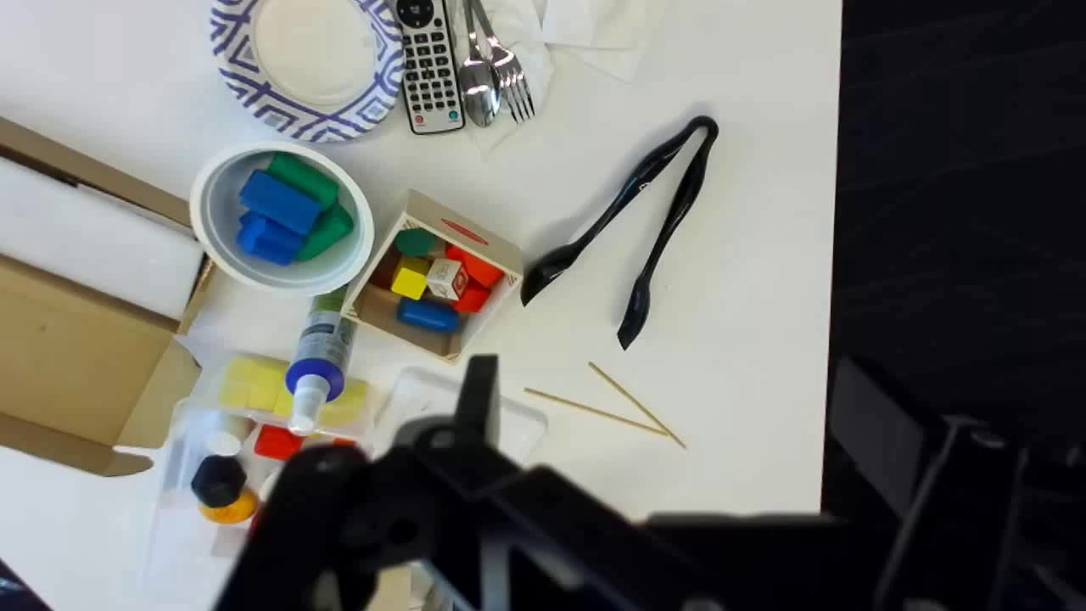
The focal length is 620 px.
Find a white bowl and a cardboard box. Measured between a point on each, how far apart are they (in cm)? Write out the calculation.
White bowl: at (315, 277), depth ≈ 59.9 cm
Cardboard box: at (371, 302), depth ≈ 64.0 cm
Difference in the image plane ≈ 4.9 cm
Depth difference = 64.0 − 59.9 = 4.1 cm
Distance = √(difference in the image plane² + depth difference²) = √(4.9² + 4.1²) = 6.4 cm
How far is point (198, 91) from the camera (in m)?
0.553
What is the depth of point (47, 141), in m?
0.552
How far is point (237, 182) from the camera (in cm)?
58.6
